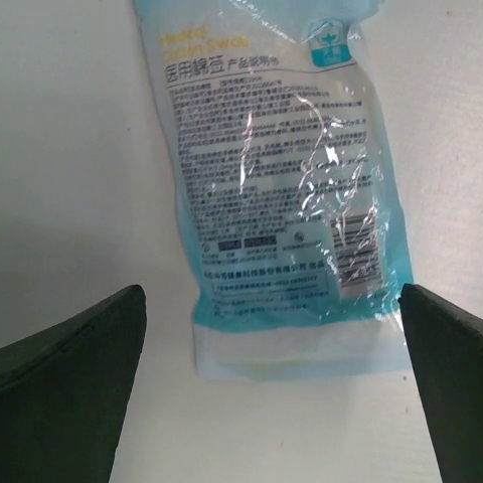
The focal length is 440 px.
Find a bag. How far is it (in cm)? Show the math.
Position in the image: (292, 213)
Edges: (177, 195), (393, 170)
Apparent span = √((393 − 177)² + (195 − 170)²) = 217 px
Real span ≈ 8.1 cm
Distance from the camera = focal length × real span ÷ apparent span = 440 × 8.1 ÷ 217 = 16.4 cm
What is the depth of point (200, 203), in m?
0.16
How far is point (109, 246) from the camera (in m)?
0.18
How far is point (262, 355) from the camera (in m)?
0.18
